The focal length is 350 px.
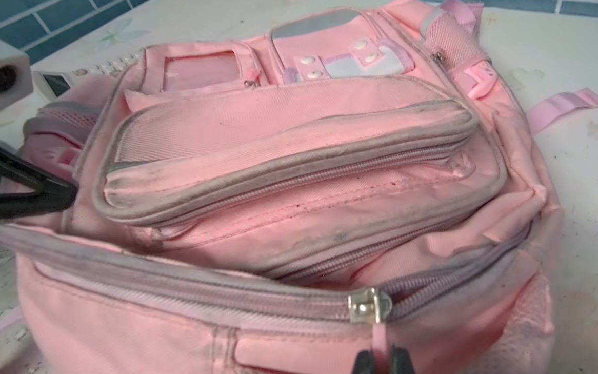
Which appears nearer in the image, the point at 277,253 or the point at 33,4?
the point at 277,253

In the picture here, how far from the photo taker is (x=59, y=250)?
6.77 inches

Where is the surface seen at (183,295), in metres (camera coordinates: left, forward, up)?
(0.039, 0.142, -0.037)

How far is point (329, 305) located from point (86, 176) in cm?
17.7

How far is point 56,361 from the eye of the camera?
17.7 cm

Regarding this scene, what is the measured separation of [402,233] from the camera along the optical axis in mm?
162

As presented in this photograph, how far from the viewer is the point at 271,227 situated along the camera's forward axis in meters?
0.18

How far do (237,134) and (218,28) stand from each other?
0.42m

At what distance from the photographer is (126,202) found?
200mm

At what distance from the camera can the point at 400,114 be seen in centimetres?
18.4

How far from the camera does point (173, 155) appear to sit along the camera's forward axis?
237 millimetres

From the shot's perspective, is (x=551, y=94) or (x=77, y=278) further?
(x=551, y=94)

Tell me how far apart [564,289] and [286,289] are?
0.19 metres

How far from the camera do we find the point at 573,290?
19.7 centimetres

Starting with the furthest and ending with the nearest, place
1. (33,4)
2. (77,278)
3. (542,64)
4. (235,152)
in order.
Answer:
(33,4) > (542,64) > (235,152) > (77,278)

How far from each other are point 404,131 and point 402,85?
0.08 meters

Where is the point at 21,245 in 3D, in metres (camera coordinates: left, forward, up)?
(0.116, 0.185, -0.023)

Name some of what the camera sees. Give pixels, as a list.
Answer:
- metal slider (370,307)
